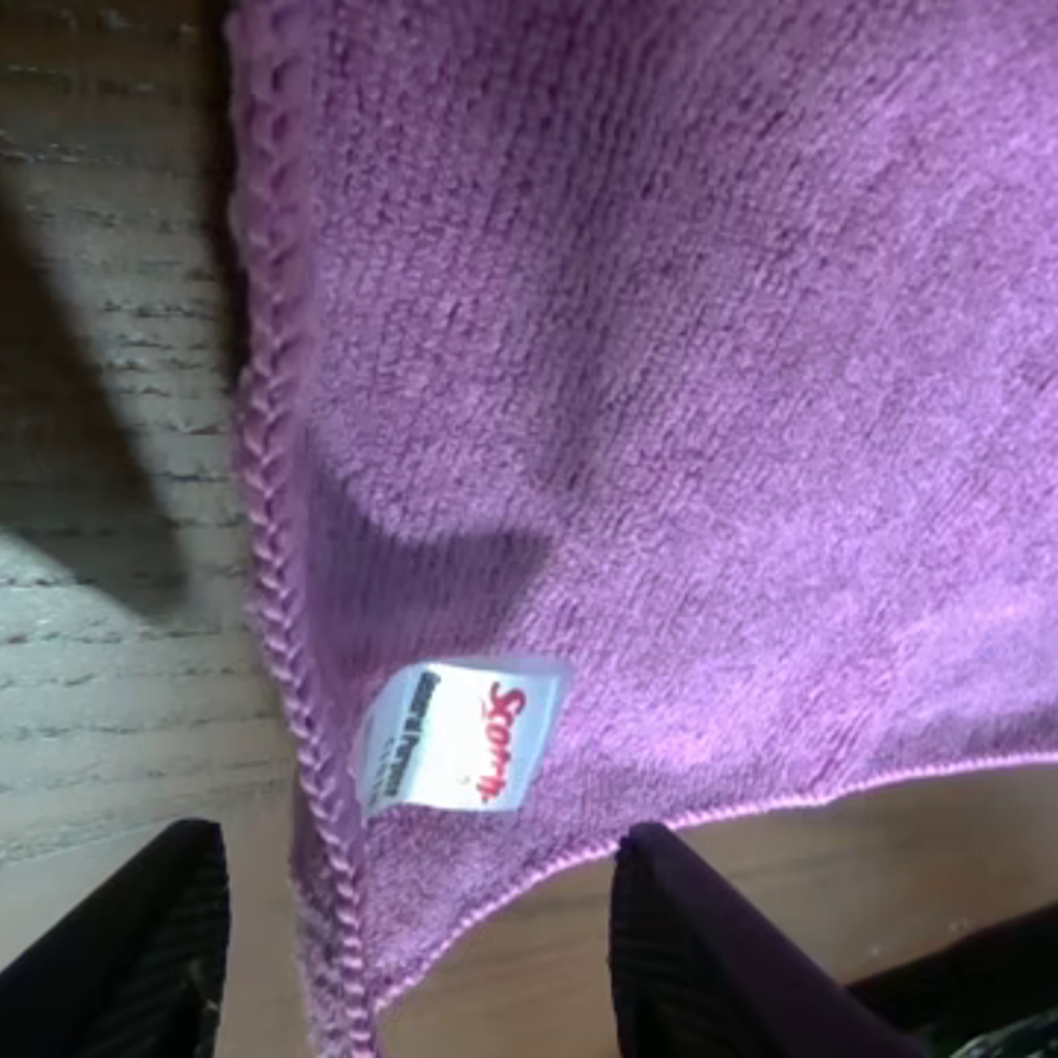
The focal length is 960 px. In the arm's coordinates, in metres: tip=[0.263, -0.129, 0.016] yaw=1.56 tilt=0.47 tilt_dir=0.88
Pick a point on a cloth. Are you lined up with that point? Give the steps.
Cloth: at (797, 368)
Where the gripper would land: (328, 694)
Error right in the picture ≈ 0.057 m
Error up in the picture ≈ 0.031 m
Picture right, in the arm's axes = (cos(yaw), sin(yaw)) = (cos(1.56), sin(1.56)) = (0.011, 1.000)
Picture up, in the arm's axes = (-sin(yaw), cos(yaw)) = (-1.000, 0.011)
Move = error right * picture right + error up * picture up = 0.057 * (0.011, 1.000) + 0.031 * (-1.000, 0.011) = (-0.030, 0.057) m
Goal = tip + move = (0.263, -0.129) + (-0.030, 0.057) = (0.233, -0.072) m
Distance to move = sqrt((-0.030)^2 + 0.057^2) = 0.064 m
Lined up (within 0.02 m)? 0.064 >= 0.02, so no
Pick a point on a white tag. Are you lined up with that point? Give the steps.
White tag: at (456, 724)
Where the gripper would land: (328, 694)
Error right in the picture ≈ 0.017 m
Error up in the picture ≈ -0.016 m
Picture right, in the arm's axes = (cos(yaw), sin(yaw)) = (cos(1.56), sin(1.56)) = (0.011, 1.000)
Picture up, in the arm's axes = (-sin(yaw), cos(yaw)) = (-1.000, 0.011)
Move = error right * picture right + error up * picture up = 0.017 * (0.011, 1.000) + (-0.016) * (-1.000, 0.011) = (0.016, 0.017) m
Goal = tip + move = (0.263, -0.129) + (0.016, 0.017) = (0.279, -0.112) m
Distance to move = sqrt(0.016^2 + 0.017^2) = 0.023 m
Lined up (within 0.02 m)? 0.023 >= 0.02, so no
